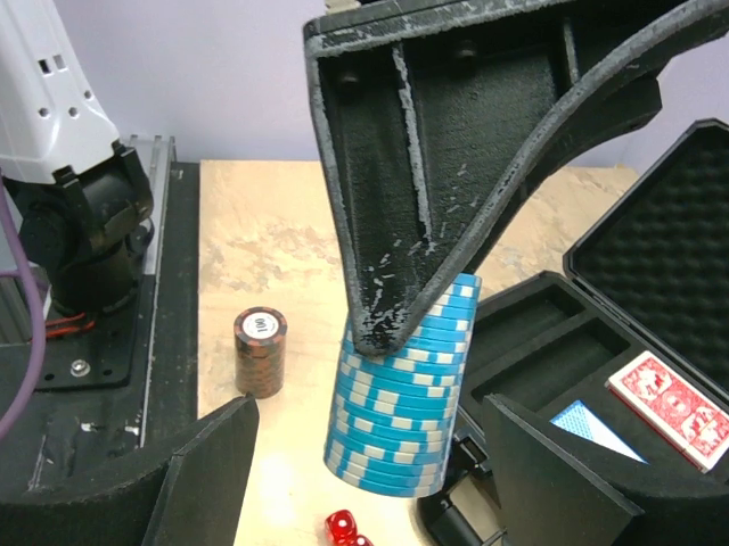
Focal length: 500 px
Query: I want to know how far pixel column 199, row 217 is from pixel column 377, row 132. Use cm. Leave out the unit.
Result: 48.3
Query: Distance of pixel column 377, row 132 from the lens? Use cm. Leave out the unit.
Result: 12.8
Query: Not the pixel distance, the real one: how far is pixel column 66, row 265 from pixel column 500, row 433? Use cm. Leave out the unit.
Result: 36.8
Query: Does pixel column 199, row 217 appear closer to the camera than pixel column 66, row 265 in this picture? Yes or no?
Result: No
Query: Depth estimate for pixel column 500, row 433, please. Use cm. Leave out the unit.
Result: 12.3
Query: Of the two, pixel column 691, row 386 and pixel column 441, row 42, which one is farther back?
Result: pixel column 691, row 386
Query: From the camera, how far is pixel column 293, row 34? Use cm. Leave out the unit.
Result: 60.1
